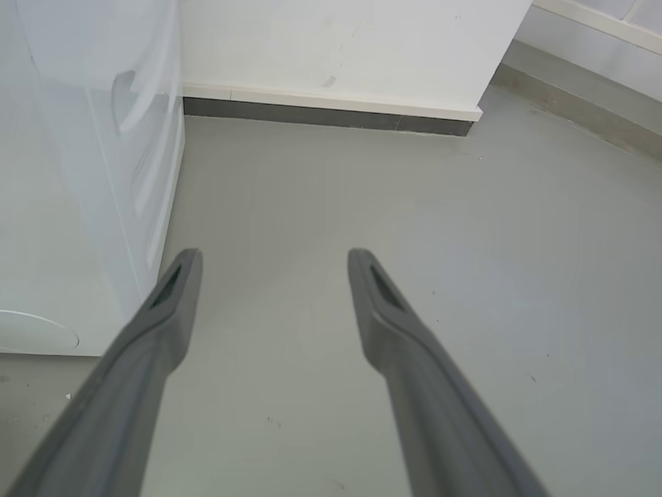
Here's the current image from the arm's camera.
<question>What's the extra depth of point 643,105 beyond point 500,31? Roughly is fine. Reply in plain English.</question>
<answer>Something like 0.39 metres.</answer>
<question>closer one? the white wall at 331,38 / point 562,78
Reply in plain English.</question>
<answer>The white wall at 331,38 is nearer.</answer>
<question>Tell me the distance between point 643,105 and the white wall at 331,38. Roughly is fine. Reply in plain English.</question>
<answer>1.02 metres or so.</answer>
